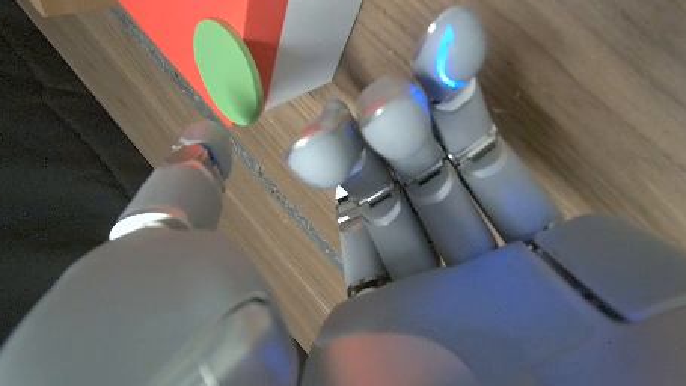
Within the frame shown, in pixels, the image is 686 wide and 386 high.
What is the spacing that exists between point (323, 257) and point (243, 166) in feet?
0.42

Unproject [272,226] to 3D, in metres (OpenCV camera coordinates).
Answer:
(-0.081, 0.036, 0.409)

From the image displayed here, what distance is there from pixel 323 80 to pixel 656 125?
0.18 meters

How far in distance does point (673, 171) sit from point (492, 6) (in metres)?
0.10

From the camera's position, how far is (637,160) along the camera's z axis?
0.14 meters

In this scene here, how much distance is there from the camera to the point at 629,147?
0.14 m

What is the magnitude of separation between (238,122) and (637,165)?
7.35 inches

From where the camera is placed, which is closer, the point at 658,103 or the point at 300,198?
the point at 658,103

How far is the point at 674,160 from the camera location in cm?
12.6

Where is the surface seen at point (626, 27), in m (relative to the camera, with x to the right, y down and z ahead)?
(0.111, -0.059, 0.119)

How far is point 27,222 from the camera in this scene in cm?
52.8

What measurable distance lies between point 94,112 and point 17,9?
24.8cm

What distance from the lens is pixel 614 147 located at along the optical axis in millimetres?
139

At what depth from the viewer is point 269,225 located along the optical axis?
0.41 m

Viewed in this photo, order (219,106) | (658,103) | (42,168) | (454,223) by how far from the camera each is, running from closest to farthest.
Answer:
(454,223), (658,103), (219,106), (42,168)

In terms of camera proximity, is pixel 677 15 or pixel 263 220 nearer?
pixel 677 15

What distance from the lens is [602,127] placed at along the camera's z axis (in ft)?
0.46

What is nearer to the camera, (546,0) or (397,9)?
(546,0)

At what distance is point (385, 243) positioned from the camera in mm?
103

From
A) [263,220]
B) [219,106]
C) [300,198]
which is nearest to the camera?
[219,106]

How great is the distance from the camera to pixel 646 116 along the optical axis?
0.415 ft

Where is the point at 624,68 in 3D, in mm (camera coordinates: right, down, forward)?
(115, -47, 124)

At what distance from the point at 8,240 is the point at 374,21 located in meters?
0.59
